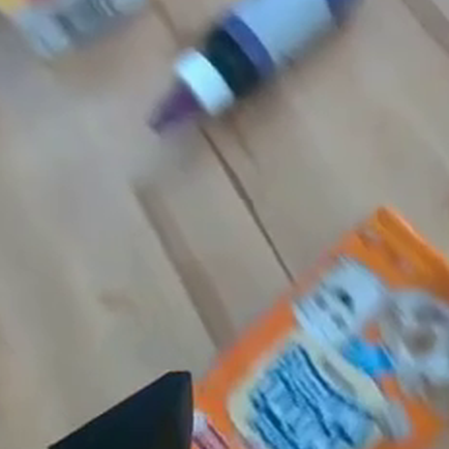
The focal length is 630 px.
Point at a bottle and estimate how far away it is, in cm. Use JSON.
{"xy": [291, 10], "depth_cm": 28.4}
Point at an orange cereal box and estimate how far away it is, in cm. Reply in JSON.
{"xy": [326, 395], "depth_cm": 22.7}
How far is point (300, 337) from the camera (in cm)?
23.4
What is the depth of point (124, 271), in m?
0.297
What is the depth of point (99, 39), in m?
0.334
